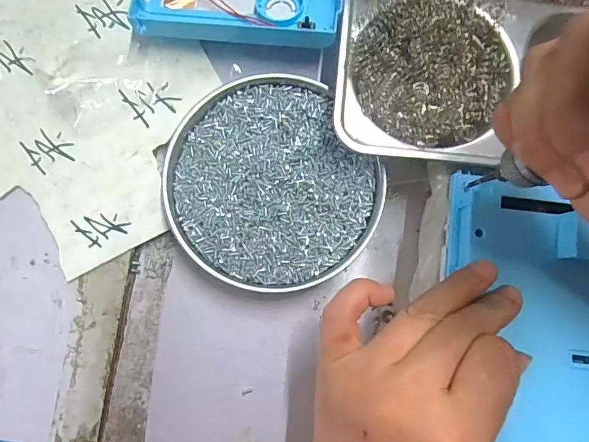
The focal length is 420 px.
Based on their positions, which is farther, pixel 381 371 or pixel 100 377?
pixel 100 377

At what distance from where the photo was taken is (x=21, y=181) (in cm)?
27.8

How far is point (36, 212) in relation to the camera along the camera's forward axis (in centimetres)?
27.6

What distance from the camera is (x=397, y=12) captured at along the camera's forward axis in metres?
0.258

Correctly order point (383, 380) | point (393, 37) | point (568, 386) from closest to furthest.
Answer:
1. point (383, 380)
2. point (568, 386)
3. point (393, 37)

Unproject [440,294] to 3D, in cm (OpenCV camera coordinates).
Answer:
(7.1, 3.6, 20.7)

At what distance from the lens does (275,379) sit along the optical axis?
0.899 feet

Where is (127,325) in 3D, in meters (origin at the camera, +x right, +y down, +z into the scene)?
(-0.109, 0.068, 0.276)

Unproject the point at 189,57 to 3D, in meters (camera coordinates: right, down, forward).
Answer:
(-0.072, -0.113, 0.290)

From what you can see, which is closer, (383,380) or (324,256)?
(383,380)

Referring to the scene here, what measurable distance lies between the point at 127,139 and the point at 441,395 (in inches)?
9.38

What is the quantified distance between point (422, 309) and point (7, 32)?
0.330 m

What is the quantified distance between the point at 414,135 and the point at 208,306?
167mm

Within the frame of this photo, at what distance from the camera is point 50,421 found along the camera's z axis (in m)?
0.261

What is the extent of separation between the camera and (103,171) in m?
0.279

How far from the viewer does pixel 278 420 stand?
10.66 inches

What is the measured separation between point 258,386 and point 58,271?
0.149 m

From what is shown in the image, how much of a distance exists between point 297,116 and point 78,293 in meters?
0.182

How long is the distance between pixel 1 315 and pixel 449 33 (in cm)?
32.9

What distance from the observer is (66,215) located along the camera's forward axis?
0.900 feet

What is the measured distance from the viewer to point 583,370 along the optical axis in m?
0.224

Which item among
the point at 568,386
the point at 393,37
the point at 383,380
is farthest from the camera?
the point at 393,37
